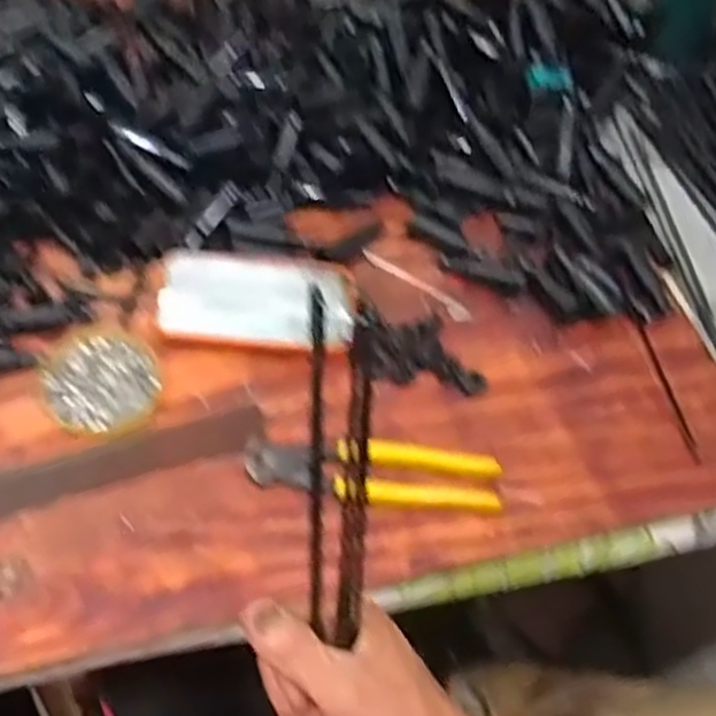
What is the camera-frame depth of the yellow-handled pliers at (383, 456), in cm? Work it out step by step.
Edge pixels: (242, 454), (501, 475)
Real span parallel to the image plane ≈ 17.1 cm
Apparent span = √((501 - 242)² + (475 - 454)²) = 260 px
Focal length ≈ 780 px
Distance = focal length · real span / apparent span = 780 · 17.1 / 260 = 51.3 cm
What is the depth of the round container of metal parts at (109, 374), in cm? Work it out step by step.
Edge pixels: (39, 379), (162, 380)
Real span parallel to the image plane ≈ 8.7 cm
Apparent span = √((162 - 39)² + (380 - 379)²) = 123 px
Distance = focal length · real span / apparent span = 780 · 8.7 / 123 = 55.2 cm
